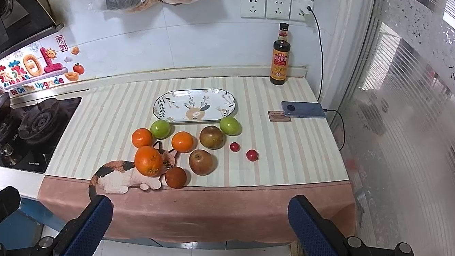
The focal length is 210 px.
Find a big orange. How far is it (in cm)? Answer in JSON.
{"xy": [149, 162], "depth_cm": 52.8}
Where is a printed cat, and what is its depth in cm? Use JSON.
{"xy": [115, 177], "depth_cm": 57.8}
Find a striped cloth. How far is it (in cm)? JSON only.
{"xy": [299, 151], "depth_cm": 57.9}
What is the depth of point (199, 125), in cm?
67.6
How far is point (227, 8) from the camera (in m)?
0.617
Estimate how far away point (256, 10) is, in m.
0.610
